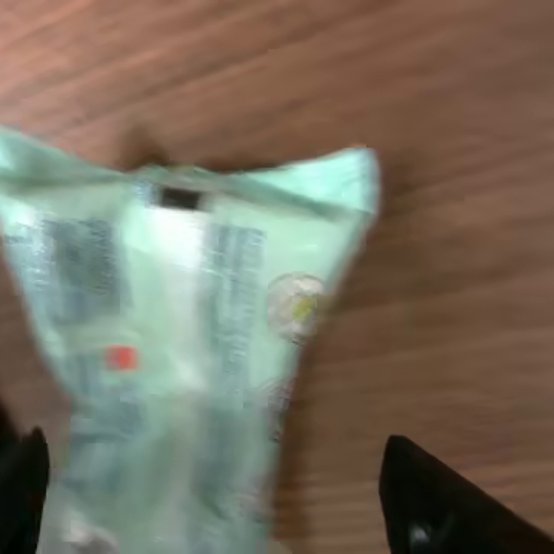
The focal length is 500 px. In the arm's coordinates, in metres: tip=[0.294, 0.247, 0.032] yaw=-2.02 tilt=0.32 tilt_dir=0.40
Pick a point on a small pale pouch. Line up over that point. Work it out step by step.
Small pale pouch: pixel (174, 310)
Going straight down, the gripper lands at: (222, 436)
Gap right in the image ≈ -0.009 m
Gap up in the image ≈ 0.027 m
Image right, in the arm's axes = (cos(yaw), sin(yaw)) = (cos(-2.02), sin(-2.02)) = (-0.434, -0.901)
Image up, in the arm's axes = (-sin(yaw), cos(yaw)) = (0.901, -0.434)
Move = gap right · image right + gap up · image up = -0.009 · (-0.434, -0.901) + 0.027 · (0.901, -0.434) = (0.028, -0.004) m
Target = tip + move = (0.294, 0.247) + (0.028, -0.004) = (0.322, 0.243) m
Distance to move = √(0.028² + (-0.004)²) = 0.028 m
Already lined up (within 0.02 m)? 0.028 ≥ 0.02, so no
